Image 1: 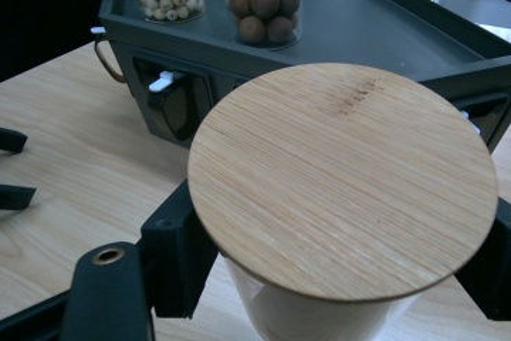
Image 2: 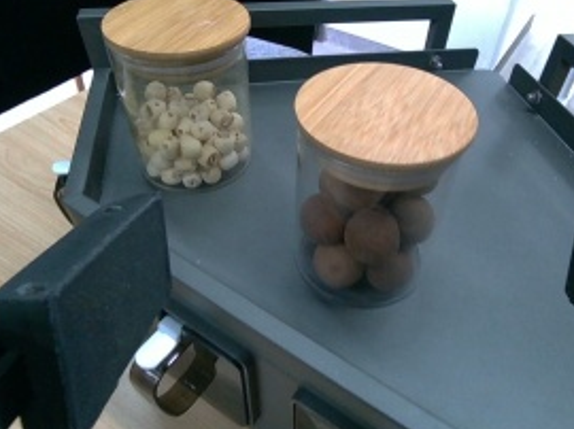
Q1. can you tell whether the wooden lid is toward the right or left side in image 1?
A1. right

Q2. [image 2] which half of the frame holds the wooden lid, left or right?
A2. left

